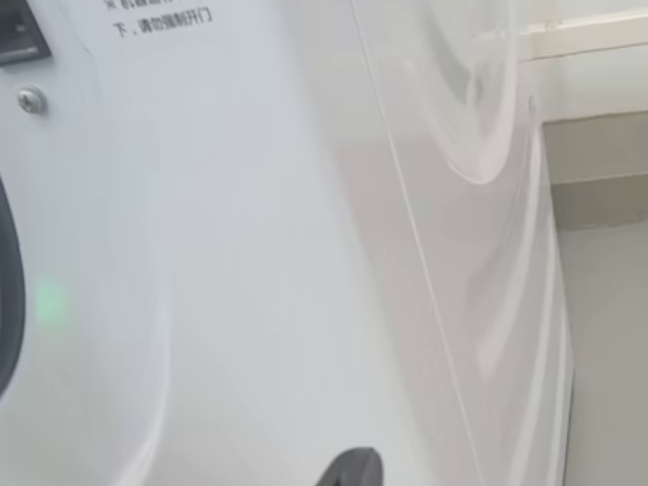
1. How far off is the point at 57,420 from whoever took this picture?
348 mm
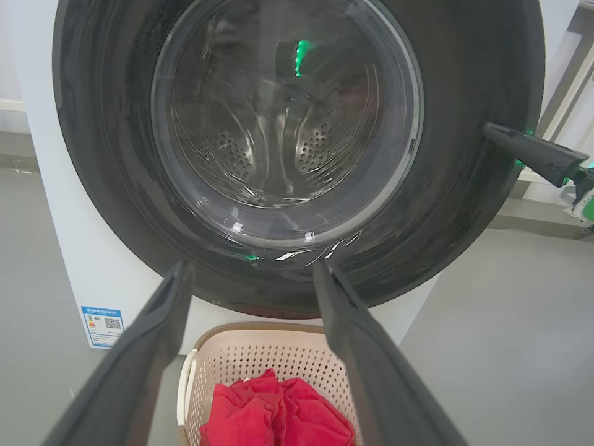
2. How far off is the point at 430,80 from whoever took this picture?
320 mm
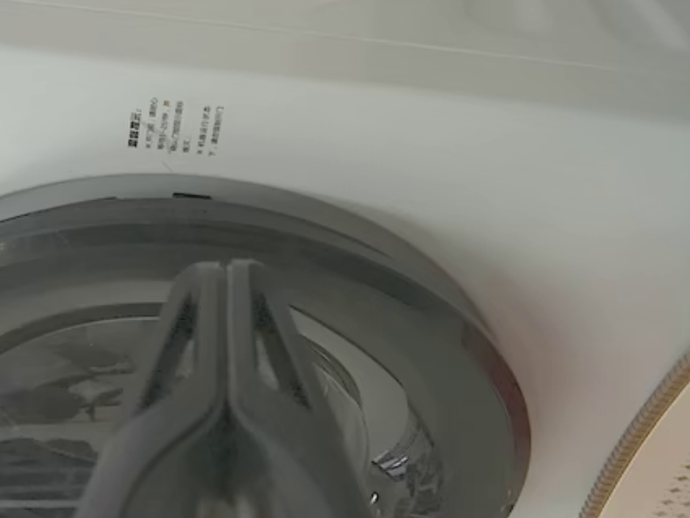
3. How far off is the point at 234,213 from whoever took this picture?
387 mm
